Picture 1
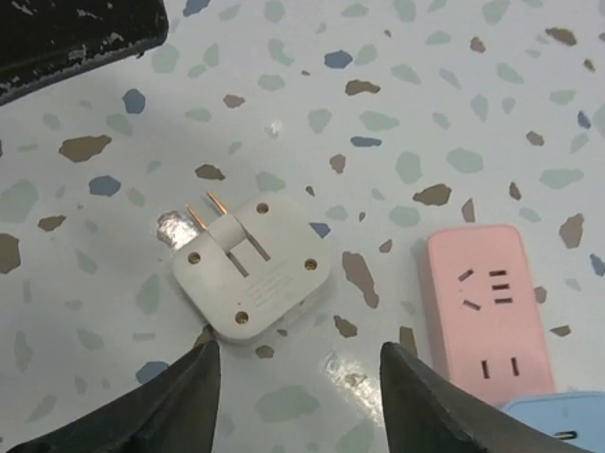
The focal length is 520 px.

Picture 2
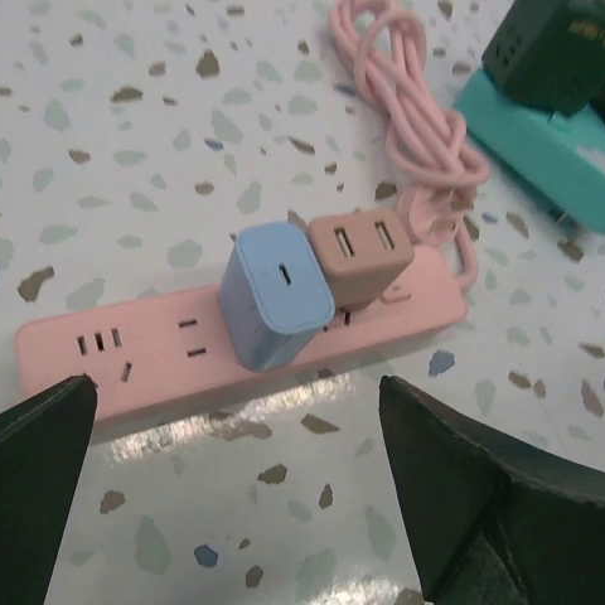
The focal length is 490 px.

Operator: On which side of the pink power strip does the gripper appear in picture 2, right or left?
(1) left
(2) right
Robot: (2) right
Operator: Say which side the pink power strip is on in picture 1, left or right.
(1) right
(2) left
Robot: (1) right
